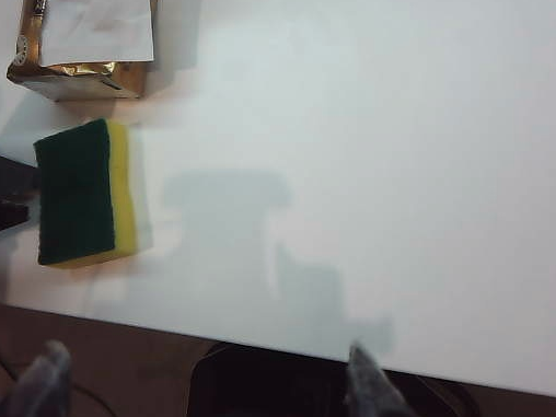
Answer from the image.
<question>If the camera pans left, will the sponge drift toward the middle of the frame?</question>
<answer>yes</answer>
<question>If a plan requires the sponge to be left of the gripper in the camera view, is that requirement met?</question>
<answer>yes</answer>
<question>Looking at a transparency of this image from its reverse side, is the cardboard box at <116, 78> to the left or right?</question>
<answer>right</answer>
